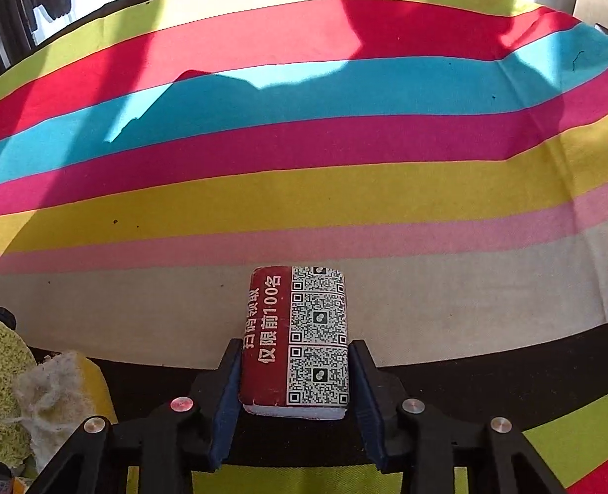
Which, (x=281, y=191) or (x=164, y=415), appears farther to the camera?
(x=281, y=191)

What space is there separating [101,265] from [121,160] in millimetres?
93

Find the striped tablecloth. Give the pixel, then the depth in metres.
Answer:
(301,201), 0.179 metres

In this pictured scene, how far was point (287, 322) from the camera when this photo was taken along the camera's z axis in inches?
4.20

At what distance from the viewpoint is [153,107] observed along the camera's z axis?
21.5 centimetres

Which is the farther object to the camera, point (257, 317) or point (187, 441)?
point (257, 317)

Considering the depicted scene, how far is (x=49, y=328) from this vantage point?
0.455ft

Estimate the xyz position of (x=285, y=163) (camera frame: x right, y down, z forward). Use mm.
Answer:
(-12, -55, 193)

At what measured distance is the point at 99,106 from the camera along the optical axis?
0.713ft

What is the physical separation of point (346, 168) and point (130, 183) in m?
0.158

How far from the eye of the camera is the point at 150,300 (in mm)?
149

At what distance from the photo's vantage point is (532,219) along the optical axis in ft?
0.494

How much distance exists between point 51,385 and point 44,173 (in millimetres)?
230

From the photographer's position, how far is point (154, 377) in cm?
12.3

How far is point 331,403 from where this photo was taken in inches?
3.55

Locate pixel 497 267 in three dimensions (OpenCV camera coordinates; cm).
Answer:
(10.9, 1.0, 14.6)

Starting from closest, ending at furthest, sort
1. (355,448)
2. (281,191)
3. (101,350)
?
1. (355,448)
2. (101,350)
3. (281,191)

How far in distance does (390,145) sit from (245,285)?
0.129 m
